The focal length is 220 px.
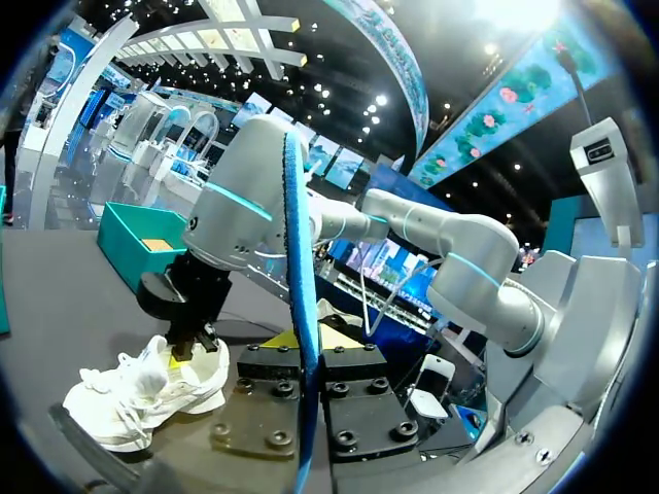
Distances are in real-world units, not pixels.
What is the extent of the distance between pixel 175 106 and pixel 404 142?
6375mm

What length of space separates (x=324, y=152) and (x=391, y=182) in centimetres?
448.0

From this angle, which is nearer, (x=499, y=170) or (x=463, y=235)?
(x=463, y=235)

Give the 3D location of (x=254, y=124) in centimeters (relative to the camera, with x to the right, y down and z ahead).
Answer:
(-7.9, -14.5, 22.0)

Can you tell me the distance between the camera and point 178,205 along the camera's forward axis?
368.6 centimetres

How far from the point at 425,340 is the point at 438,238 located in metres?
2.258

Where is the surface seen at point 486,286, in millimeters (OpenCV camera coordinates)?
(259, 64, 267)

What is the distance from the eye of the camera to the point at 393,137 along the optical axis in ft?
17.189

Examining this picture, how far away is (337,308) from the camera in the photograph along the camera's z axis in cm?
223.5

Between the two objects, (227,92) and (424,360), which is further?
(227,92)

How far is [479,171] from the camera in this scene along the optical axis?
168.50 inches

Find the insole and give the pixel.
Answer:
(296,226)

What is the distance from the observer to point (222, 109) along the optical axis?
223.61 inches

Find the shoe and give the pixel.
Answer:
[145, 395]

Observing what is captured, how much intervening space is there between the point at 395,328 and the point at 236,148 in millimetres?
2388

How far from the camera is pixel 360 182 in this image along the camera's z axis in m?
6.154

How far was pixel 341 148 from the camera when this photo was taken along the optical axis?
6144 millimetres

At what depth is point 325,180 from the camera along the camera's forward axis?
6.257 meters

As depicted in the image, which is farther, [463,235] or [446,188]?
[446,188]
